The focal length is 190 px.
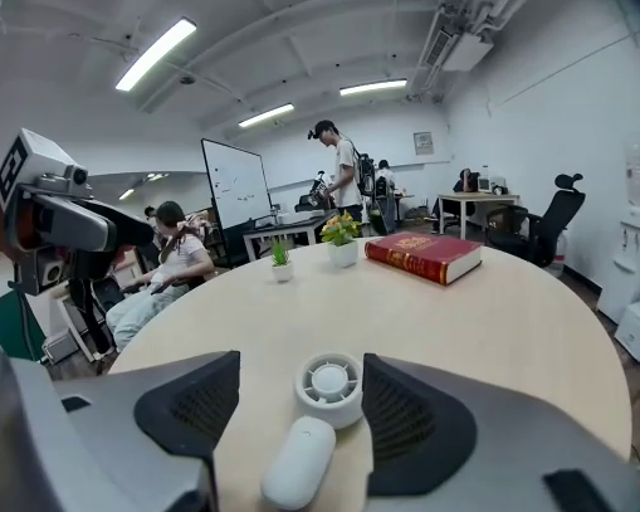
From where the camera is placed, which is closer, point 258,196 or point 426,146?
point 258,196

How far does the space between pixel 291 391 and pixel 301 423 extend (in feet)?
0.24

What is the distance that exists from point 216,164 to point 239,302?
174.5cm

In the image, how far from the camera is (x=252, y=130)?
14.747ft

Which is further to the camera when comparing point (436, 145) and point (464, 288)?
point (436, 145)

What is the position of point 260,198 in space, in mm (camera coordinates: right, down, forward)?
(-796, -794, 2462)

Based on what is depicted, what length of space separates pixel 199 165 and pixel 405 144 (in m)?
4.96

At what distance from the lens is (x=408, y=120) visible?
3.91 m

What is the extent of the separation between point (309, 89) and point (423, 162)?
3095mm

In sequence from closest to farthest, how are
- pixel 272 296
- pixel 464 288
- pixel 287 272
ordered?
pixel 464 288 < pixel 272 296 < pixel 287 272

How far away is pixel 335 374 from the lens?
0.17 metres

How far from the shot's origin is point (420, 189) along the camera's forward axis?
4.39m

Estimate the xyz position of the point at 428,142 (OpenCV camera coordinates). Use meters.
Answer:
(2.670, -2.767, 3.997)

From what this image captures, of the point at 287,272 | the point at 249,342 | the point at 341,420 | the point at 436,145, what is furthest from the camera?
the point at 436,145

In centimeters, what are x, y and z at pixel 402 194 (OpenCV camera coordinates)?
(194.5, -144.0, 420.6)

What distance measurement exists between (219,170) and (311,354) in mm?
1968

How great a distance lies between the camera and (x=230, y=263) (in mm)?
1778

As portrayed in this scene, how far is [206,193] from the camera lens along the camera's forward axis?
5.25m

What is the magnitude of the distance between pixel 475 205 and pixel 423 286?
422.2 cm

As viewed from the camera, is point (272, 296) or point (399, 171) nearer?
point (272, 296)

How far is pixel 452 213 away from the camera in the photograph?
3.32 m

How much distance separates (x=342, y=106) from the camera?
157.51 inches

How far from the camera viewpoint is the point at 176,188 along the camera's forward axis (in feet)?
17.24
